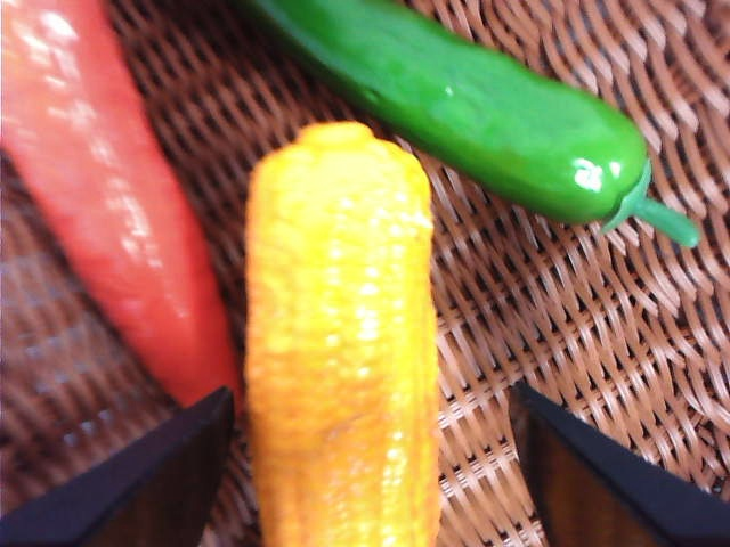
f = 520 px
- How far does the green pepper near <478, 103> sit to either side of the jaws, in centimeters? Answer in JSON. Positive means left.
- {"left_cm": -2.6}
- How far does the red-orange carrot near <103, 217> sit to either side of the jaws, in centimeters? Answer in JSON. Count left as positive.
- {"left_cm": 6.6}
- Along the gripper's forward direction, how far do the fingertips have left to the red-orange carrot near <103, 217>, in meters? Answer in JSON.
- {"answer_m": 0.018}
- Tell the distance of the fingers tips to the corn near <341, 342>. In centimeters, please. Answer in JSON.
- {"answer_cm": 2.1}
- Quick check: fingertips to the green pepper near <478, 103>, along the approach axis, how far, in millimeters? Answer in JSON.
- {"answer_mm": 37}
